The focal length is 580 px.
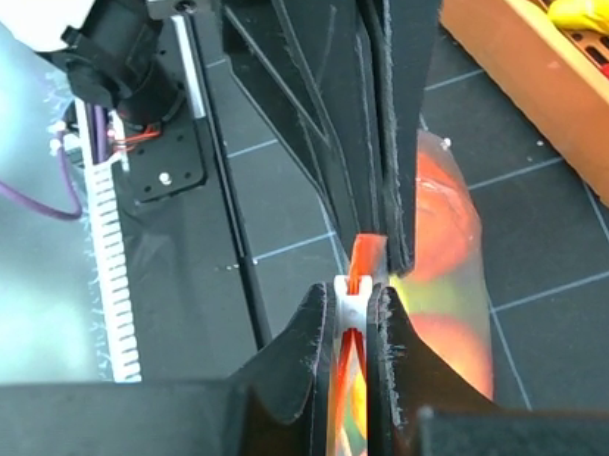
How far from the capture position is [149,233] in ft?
1.770

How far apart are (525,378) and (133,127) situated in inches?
16.29

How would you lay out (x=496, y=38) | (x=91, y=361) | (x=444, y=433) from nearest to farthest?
(x=444, y=433) → (x=496, y=38) → (x=91, y=361)

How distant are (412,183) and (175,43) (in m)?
0.509

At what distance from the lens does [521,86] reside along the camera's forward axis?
0.426m

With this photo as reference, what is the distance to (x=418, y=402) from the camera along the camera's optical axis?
76mm

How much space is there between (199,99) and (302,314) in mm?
482

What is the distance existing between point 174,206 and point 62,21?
0.182 m

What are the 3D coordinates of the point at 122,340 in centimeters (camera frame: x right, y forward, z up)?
(-15.6, 51.7, -9.7)

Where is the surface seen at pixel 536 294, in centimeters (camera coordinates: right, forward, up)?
(18.4, 44.2, -5.3)

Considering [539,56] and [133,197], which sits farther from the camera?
[133,197]

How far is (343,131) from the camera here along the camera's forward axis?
0.424 ft

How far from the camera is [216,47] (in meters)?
0.587

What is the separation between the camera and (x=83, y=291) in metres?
0.542

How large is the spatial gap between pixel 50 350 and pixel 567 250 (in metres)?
0.453

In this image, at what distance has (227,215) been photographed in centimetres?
52.7

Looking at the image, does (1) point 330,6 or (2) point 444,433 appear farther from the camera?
(1) point 330,6

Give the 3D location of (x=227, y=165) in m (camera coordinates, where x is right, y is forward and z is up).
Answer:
(-0.071, 0.547, 0.058)

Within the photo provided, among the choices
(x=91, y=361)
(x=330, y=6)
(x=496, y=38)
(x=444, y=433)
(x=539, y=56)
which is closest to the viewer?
(x=444, y=433)

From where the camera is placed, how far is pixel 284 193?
1.711ft

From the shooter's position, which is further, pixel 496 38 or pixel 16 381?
pixel 16 381

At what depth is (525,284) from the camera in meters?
0.446

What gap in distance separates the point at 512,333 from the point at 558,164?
0.148 metres
